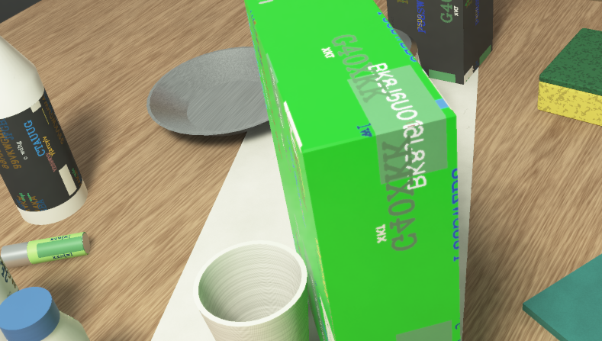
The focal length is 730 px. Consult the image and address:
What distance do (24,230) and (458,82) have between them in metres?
0.410

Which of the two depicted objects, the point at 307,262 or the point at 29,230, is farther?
the point at 29,230

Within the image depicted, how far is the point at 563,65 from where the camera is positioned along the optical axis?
62.6 centimetres

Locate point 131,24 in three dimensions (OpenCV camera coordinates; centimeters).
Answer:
(-21.0, -18.2, 90.5)

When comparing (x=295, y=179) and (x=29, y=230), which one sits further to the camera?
(x=29, y=230)

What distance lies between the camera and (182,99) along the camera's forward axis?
724 millimetres

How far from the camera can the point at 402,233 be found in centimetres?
29.8

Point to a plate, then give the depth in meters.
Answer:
(210,94), 0.731 meters

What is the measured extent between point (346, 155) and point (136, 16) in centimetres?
71.6

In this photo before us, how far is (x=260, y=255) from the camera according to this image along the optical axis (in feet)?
1.436

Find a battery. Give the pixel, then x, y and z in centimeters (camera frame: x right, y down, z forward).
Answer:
(46, 250), at (-19.7, 6.2, 56.5)

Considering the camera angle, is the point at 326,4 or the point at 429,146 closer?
the point at 429,146

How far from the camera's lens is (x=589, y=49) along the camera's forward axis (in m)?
0.640

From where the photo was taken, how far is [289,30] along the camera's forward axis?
33.9 centimetres

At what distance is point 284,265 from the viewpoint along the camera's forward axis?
1.425ft

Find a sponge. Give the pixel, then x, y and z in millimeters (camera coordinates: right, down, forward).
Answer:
(584, 78), at (235, -76, 606)

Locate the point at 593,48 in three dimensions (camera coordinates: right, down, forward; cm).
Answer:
(25.6, -10.7, 64.1)

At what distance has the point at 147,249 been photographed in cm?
57.2

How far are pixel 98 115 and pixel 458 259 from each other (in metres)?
0.517

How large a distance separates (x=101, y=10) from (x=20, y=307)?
2.098 feet
